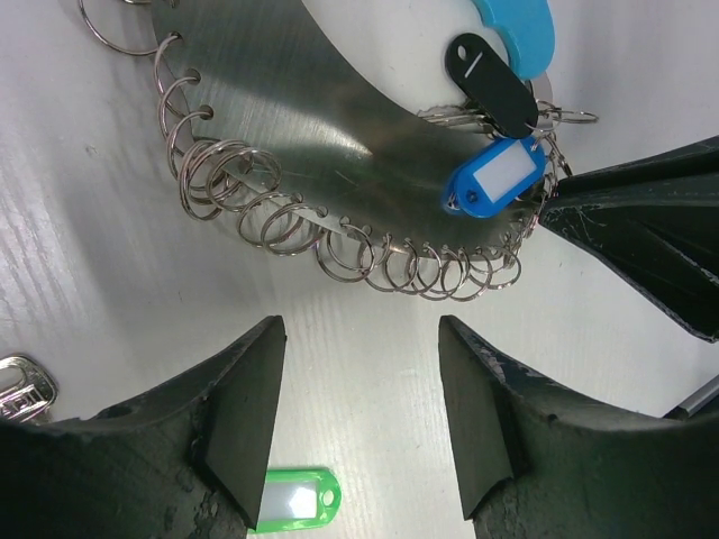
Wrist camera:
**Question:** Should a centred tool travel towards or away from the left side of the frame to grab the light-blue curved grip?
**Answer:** away from

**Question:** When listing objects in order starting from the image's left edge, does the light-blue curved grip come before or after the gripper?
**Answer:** after

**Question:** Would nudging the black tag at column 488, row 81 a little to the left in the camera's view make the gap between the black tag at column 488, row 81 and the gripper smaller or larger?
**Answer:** smaller

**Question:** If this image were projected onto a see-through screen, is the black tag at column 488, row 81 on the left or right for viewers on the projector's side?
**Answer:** right

